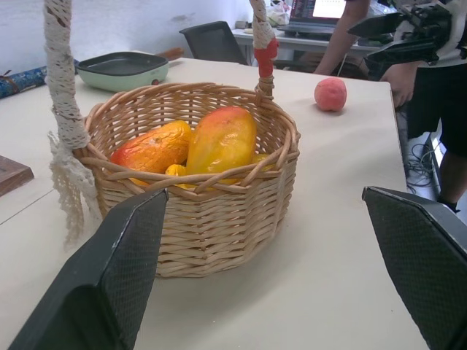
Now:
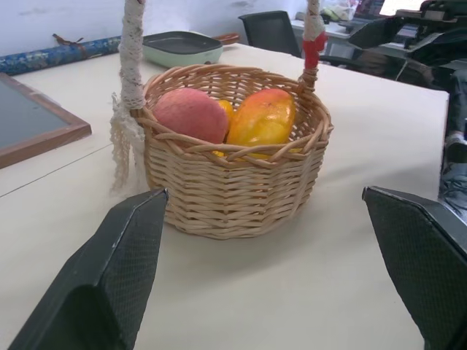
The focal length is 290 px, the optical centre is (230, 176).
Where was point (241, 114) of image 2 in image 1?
[199, 136]
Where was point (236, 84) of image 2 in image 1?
[190, 101]
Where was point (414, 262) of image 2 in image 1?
on the gripper
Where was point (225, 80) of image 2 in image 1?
[177, 99]
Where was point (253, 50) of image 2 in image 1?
[200, 63]
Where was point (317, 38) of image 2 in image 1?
[269, 45]
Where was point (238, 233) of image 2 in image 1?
[219, 267]
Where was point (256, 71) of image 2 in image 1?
[209, 86]
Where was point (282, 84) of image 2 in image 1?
[238, 96]
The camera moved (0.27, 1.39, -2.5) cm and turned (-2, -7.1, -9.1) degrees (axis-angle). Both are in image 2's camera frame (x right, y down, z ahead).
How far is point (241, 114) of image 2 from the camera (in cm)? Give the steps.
Same point in image 1: (199, 136)
Lens distortion: small
Corrected for the turn = (199, 136) rotated by (2, 7.1, 9.1) degrees = (242, 124)
Shift in y = 124 - 114 = 10 px
Pixels from centre = 124 - 176 = -52 px
Depth = (focal length * move down - pixels from centre * move ahead) / shift = (290 * 1.39 - (-52) * (-2.5)) / 10 = (403.1 - 130) / 10 = 273.1 / 10 = 27.3 cm
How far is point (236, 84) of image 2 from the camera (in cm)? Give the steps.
Same point in image 1: (190, 101)
Lens distortion: small
Corrected for the turn = (190, 101) rotated by (2, 7.1, 9.1) degrees = (239, 88)
Shift in y = 88 - 84 = 4 px, too small to triangulate
Estimated depth: about 36.0 cm
